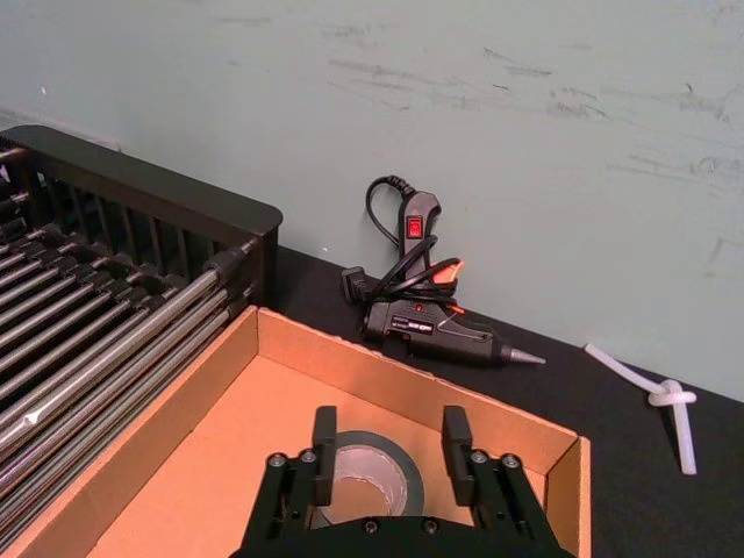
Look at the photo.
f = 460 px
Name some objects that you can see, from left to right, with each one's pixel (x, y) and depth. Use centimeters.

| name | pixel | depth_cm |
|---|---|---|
| black metal roller rack | [117, 269] | 32.6 |
| cardboard box | [183, 479] | 22.5 |
| gray tape roll | [378, 460] | 22.5 |
| black glue gun | [415, 302] | 30.7 |
| white glue stick | [669, 392] | 29.6 |

